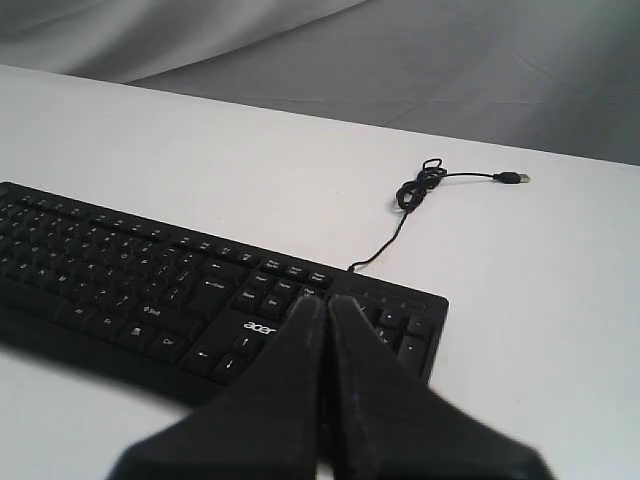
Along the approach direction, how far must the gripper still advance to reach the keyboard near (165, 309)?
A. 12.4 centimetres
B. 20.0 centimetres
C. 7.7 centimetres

B

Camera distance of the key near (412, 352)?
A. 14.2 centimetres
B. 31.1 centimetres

B

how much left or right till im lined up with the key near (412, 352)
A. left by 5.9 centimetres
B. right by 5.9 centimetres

B

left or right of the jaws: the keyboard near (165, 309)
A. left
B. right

A

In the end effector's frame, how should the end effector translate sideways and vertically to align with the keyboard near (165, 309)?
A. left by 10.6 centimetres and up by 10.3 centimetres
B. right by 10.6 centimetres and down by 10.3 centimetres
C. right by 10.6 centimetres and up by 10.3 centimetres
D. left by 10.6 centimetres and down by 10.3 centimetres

D

